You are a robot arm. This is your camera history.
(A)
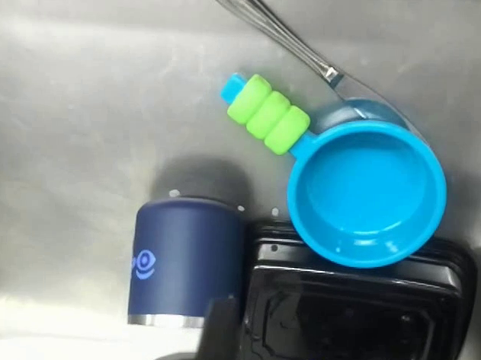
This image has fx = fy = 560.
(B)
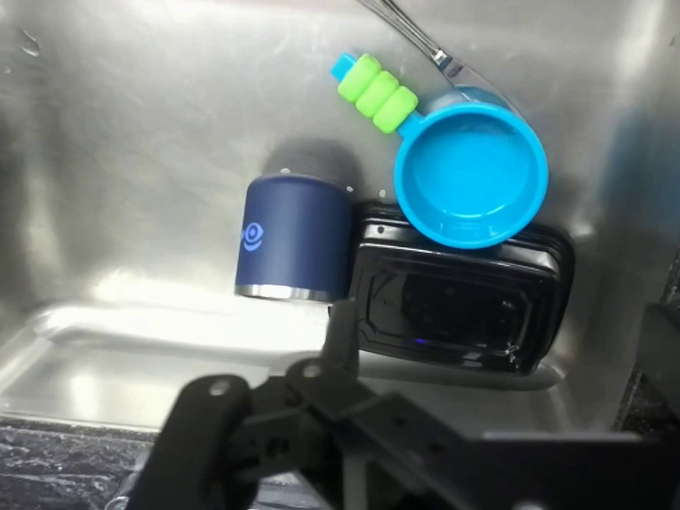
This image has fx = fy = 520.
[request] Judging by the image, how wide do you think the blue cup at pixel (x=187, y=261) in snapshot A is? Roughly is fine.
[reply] ~9 cm
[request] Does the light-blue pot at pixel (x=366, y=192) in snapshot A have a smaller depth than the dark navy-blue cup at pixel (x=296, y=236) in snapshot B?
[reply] No
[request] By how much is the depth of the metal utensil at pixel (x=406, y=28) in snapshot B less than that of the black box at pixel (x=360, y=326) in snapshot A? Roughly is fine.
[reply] 7 cm
